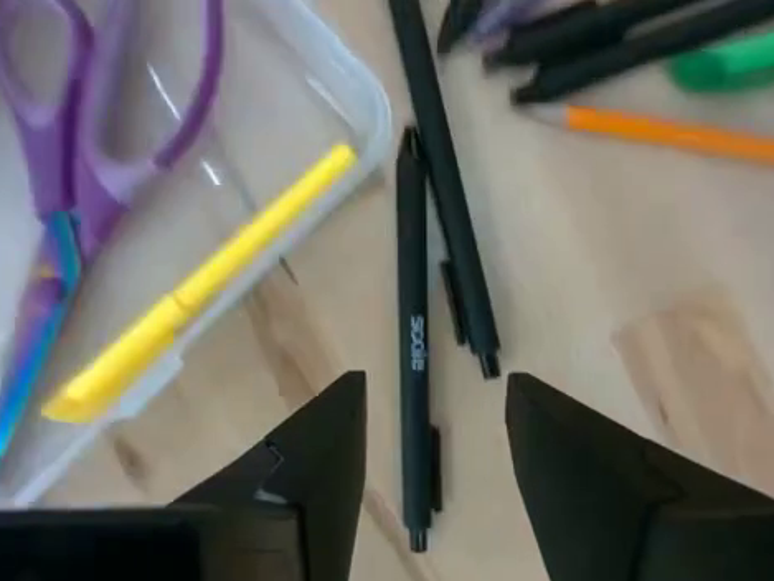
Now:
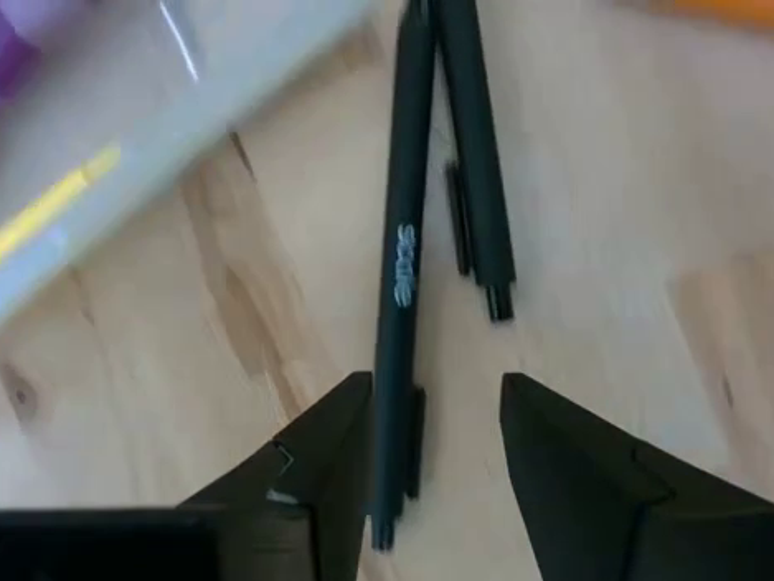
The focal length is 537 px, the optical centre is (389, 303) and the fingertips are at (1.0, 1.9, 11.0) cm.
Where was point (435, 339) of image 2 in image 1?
[444, 396]
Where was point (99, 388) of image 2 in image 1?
[192, 450]
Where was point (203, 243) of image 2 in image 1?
[263, 340]
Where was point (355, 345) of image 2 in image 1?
[384, 402]
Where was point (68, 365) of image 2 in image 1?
[167, 435]
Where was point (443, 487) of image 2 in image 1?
[461, 505]
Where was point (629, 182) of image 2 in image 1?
[577, 263]
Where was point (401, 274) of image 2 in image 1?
[415, 351]
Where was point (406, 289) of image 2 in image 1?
[420, 359]
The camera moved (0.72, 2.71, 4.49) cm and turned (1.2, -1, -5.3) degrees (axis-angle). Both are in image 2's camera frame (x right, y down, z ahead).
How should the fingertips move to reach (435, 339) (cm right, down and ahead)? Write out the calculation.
In image 1: (444, 396)
Lens distortion: small
Corrected for the turn = (444, 396) rotated by (-1.2, 1, 5.3) degrees = (444, 413)
Parallax in y = 413 - 339 = 74 px
Pixels from centre = 413 - 303 = 110 px
Depth = (focal length * move down - pixels from centre * move ahead) / parallax = (537 * 2.71 - 110 * 4.49) / 74 = (1455.27 - 493.9) / 74 = 961.37 / 74 = 13.0 cm
Right of the camera = (x - centre x) * depth / focal length = (435 - 389) * 13.0 / 537 = 1.1 cm
Down from the camera = (y - centre y) * depth / focal length = (339 - 303) * 13.0 / 537 = 0.9 cm
From the fingertips = (right, down, depth) - fingertips = (1.1, 0.9, 13.0) - (1.0, 1.9, 11.0) = (0.1, -1.0, 2.0) cm
Would closing now pinch that exact spot? no
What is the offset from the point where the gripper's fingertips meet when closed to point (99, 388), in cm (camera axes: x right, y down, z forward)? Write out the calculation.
In image 1: (192, 450)
Lens distortion: small
Corrected for the turn = (192, 450) rotated by (-1.2, 1, 5.3) degrees = (188, 443)
Parallax in x = 188 - 99 = 89 px
Pixels from centre = 188 - 389 = -201 px
Depth = (focal length * move right - pixels from centre * move ahead) / parallax = (537 * 0.72 - (-201) * 4.49) / 89 = (386.64 - (-902.49)) / 89 = 1289.13 / 89 = 14.5 cm
Right of the camera = (x - centre x) * depth / focal length = (99 - 389) * 14.5 / 537 = -7.8 cm
Down from the camera = (y - centre y) * depth / focal length = (388 - 303) * 14.5 / 537 = 2.3 cm
From the fingertips = (right, down, depth) - fingertips = (-7.8, 2.3, 14.5) - (1.0, 1.9, 11.0) = (-8.8, 0.4, 3.5) cm
Would closing now pinch that exact spot? no
